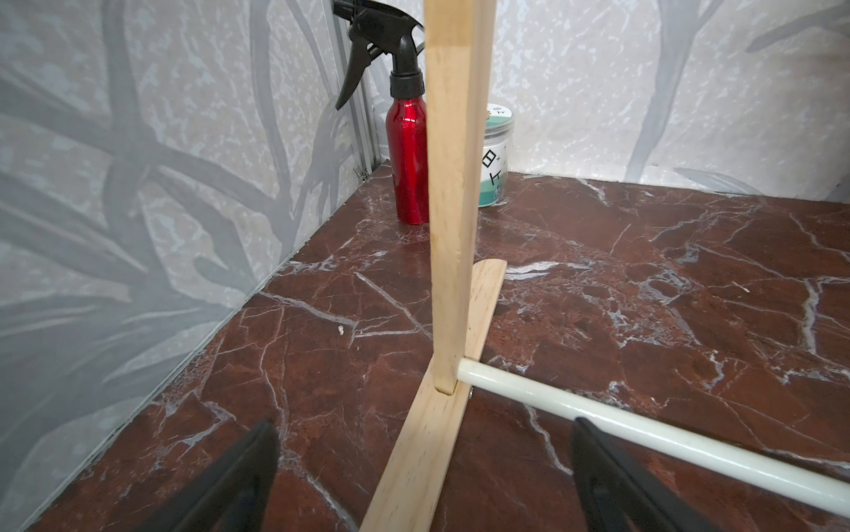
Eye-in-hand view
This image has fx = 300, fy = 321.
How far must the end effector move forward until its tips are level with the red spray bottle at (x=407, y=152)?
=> 24 centimeters
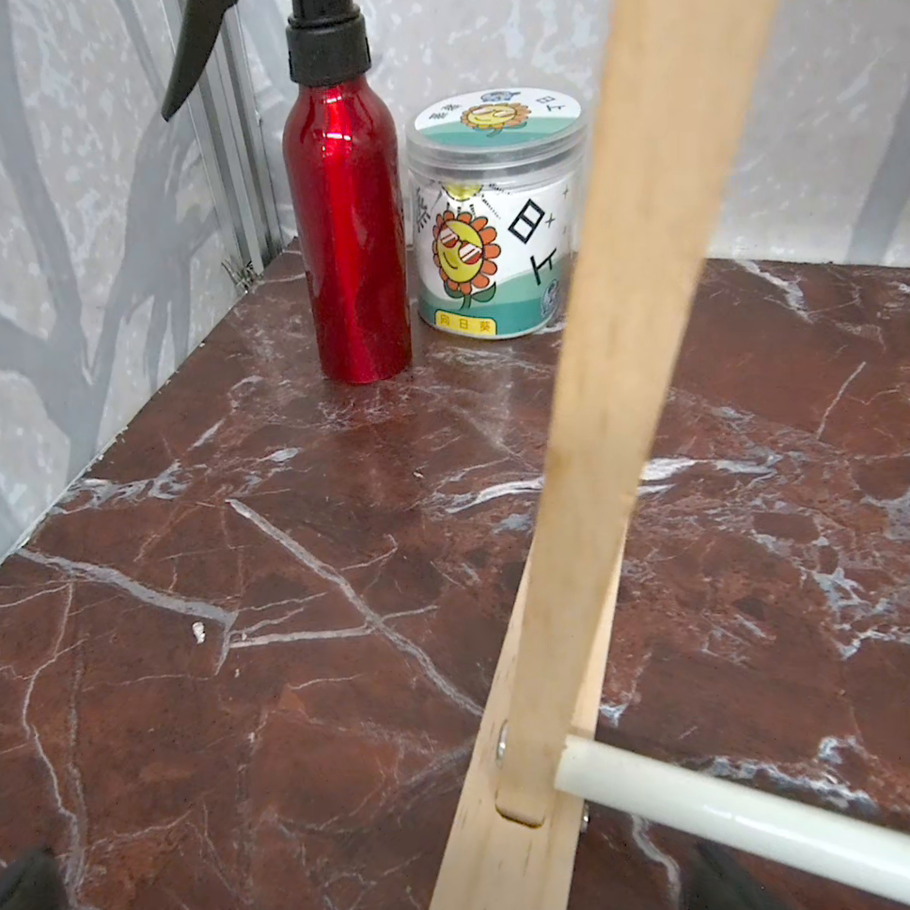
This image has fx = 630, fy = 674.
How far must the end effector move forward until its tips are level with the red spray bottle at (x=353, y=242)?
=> 23 centimeters
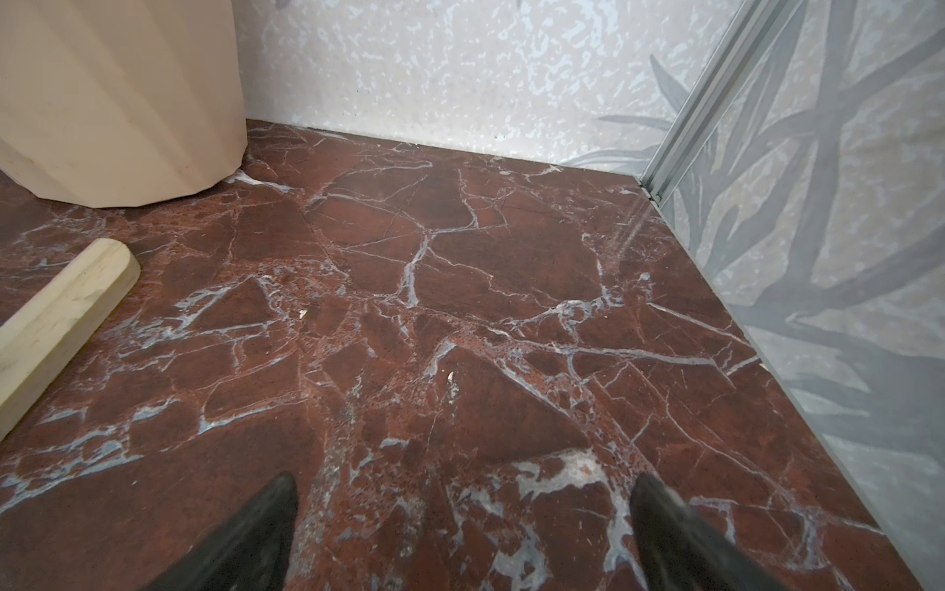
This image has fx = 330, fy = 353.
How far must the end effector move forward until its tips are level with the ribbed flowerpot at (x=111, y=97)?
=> 15 centimeters
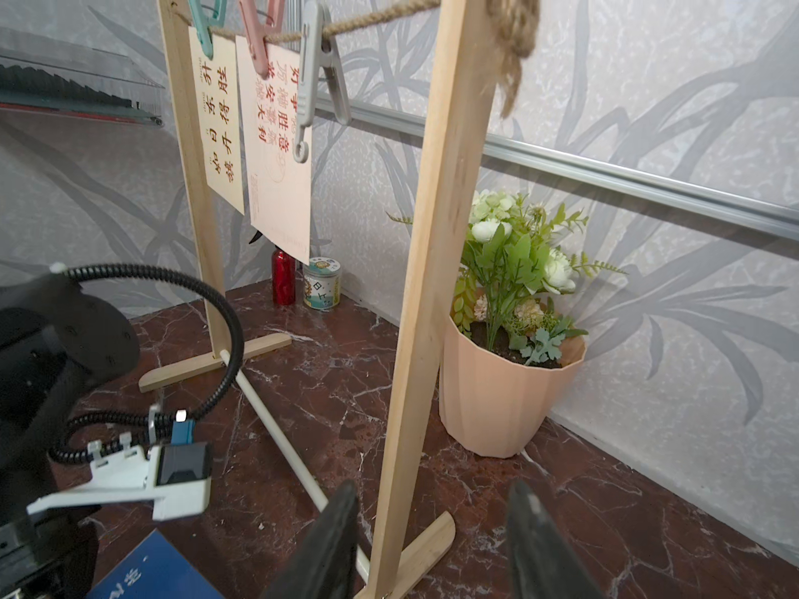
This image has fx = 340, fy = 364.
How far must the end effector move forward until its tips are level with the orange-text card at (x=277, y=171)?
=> 22 centimeters
